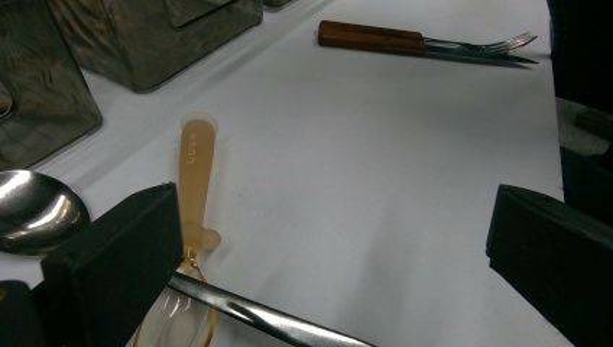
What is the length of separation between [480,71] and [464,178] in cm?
14.3

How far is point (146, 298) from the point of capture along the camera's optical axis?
73 mm

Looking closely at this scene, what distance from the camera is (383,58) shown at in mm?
276

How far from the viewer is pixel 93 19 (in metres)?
0.180

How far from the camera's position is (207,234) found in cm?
14.1

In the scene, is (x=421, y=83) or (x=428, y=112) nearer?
(x=428, y=112)

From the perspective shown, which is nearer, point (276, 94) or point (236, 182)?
point (236, 182)

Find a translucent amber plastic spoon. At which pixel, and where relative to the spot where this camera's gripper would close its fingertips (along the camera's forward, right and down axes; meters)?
(194,177), offset (0.042, -0.065, -0.006)

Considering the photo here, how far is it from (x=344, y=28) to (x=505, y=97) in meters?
0.149

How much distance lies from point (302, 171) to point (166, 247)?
0.109 m

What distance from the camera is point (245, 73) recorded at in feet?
0.783

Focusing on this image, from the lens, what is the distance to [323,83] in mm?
241

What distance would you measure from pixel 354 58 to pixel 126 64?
0.573 ft

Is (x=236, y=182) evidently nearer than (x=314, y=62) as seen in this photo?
Yes

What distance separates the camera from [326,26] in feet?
0.931

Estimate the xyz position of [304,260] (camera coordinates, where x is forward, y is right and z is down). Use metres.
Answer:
(0.144, -0.001, 0.040)

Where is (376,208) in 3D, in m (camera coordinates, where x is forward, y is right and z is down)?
(0.168, 0.037, 0.019)

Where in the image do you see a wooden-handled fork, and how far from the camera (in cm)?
(425, 42), 28.5 cm

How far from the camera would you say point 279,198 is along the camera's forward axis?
0.166 meters
